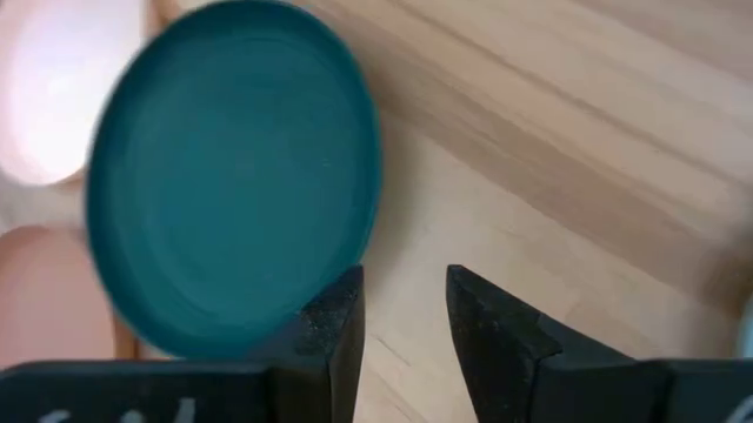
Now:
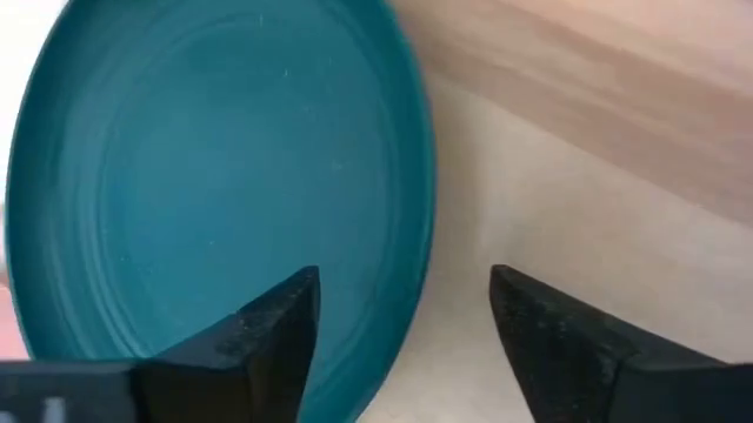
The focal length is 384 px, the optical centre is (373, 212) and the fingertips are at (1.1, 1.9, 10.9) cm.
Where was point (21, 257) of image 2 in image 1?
[98, 225]
